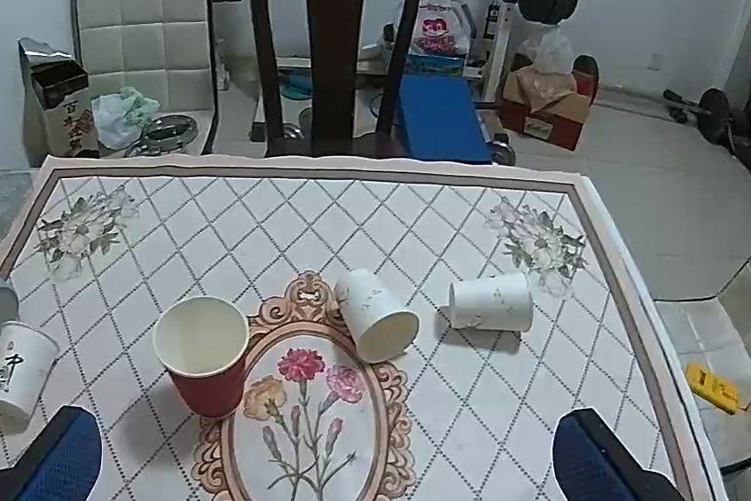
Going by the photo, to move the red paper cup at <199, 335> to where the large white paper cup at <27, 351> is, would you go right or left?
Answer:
Left
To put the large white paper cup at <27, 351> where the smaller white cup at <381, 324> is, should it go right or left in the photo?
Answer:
Right
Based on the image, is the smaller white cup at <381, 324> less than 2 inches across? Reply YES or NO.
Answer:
NO
